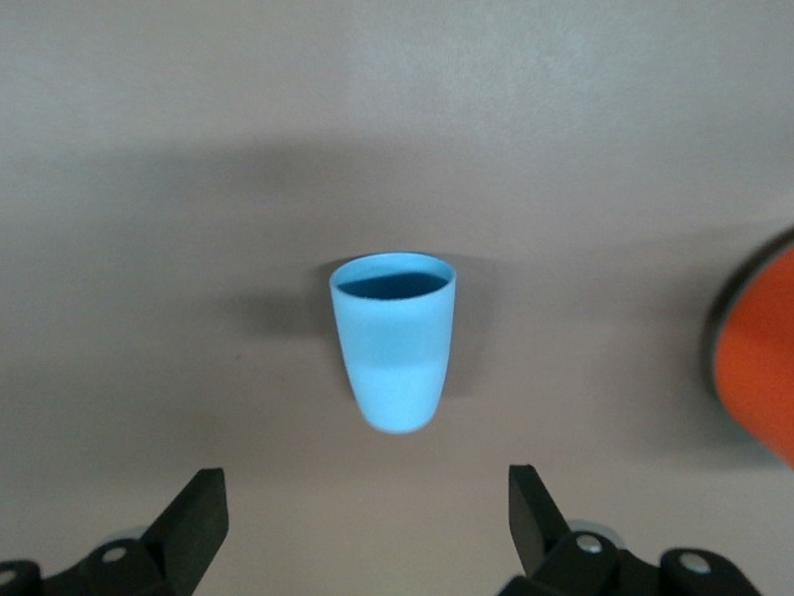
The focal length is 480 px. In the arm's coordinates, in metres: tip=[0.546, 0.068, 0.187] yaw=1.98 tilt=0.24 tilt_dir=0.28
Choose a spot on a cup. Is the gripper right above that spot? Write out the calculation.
Cup: at (392, 366)
Going straight down, the gripper lands at: (385, 332)
Gap right in the image ≈ 0.004 m
Gap up in the image ≈ -0.024 m
Image right, in the arm's axes = (cos(yaw), sin(yaw)) = (cos(1.98), sin(1.98)) = (-0.398, 0.917)
Image up, in the arm's axes = (-sin(yaw), cos(yaw)) = (-0.917, -0.398)
Move = gap right × image right + gap up × image up = 0.004 × (-0.398, 0.917) + (-0.024) × (-0.917, -0.398) = (0.020, 0.013) m
Goal = tip + move = (0.546, 0.068) + (0.020, 0.013) = (0.566, 0.081) m
Distance to move = √(0.020² + 0.013²) = 0.024 m
Lined up (within 0.02 m)? 0.024 ≥ 0.02, so no
